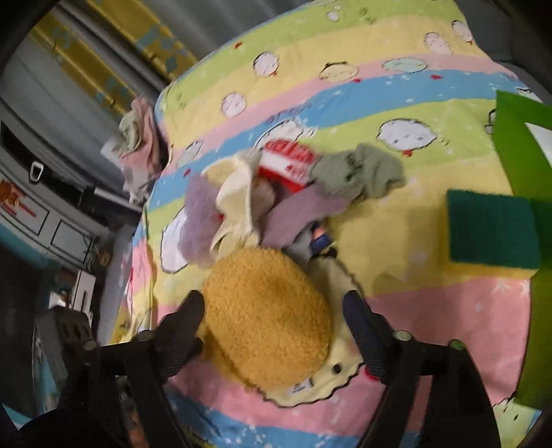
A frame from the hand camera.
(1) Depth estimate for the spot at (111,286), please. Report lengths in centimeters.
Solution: approximately 146.6 cm
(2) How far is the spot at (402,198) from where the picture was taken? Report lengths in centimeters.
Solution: approximately 17.4 cm
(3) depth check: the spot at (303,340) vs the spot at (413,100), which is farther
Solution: the spot at (413,100)
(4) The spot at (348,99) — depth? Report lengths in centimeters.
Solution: approximately 28.3 cm
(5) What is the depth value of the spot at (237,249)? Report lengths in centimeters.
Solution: approximately 20.0 cm
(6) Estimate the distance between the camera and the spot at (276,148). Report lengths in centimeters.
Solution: approximately 20.7 cm
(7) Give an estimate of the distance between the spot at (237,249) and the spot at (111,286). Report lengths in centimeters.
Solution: approximately 196.1 cm
